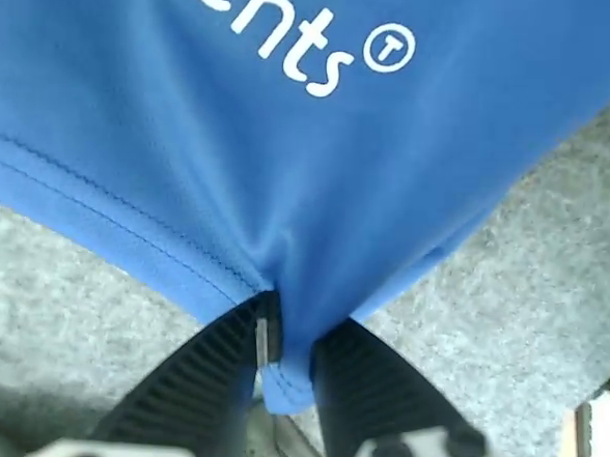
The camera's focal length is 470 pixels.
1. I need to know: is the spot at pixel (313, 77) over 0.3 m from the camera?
no
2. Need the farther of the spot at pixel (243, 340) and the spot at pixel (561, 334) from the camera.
the spot at pixel (561, 334)
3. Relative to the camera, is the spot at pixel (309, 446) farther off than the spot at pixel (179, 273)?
yes
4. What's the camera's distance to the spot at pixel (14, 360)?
0.166 m
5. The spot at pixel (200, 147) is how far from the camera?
0.129 m
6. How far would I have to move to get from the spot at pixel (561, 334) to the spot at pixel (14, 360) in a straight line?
0.209 m
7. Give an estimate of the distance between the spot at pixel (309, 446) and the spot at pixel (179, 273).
0.112 m
